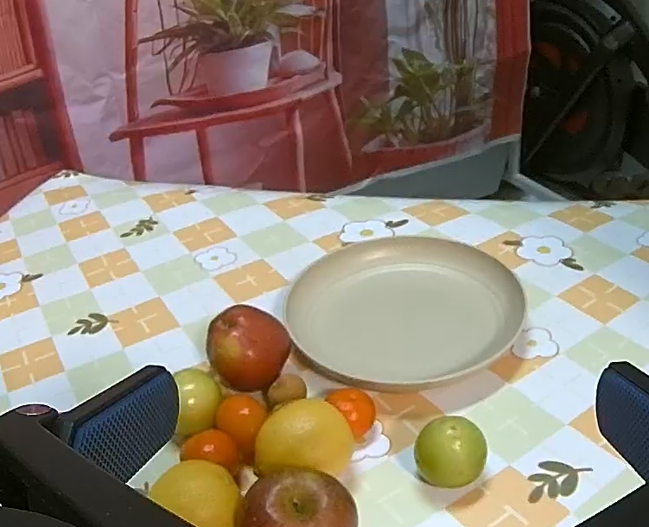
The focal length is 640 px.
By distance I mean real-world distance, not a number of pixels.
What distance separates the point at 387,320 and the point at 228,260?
189 millimetres

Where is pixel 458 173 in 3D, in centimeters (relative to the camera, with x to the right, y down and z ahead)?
(31.7, -21.4, 150.3)

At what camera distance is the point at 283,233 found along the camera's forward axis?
0.68 m

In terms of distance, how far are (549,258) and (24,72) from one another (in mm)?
835

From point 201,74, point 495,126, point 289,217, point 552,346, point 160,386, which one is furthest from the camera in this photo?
point 495,126

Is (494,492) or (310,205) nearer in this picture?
(494,492)

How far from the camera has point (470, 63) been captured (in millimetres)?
1361

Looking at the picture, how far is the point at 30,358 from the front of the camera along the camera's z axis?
52.7 cm

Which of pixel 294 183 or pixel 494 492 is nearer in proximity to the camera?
pixel 494 492

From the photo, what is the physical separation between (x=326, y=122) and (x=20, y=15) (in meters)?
0.63

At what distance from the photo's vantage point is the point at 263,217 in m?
0.71

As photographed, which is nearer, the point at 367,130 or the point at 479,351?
the point at 479,351

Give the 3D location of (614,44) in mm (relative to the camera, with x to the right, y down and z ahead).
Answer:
(636, -481, 1263)

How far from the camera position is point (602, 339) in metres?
0.48

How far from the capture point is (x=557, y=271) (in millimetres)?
572

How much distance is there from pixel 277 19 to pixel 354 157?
348 mm

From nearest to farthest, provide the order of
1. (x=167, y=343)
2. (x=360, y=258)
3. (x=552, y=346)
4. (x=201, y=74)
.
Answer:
(x=552, y=346)
(x=167, y=343)
(x=360, y=258)
(x=201, y=74)

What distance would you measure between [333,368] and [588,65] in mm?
1185

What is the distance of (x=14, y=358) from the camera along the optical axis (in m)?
0.53

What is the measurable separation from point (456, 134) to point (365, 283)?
956 millimetres

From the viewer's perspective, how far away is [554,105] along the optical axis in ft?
4.90

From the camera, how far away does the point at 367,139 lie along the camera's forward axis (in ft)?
4.37

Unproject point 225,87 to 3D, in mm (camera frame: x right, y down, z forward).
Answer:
(-183, -314, 1128)
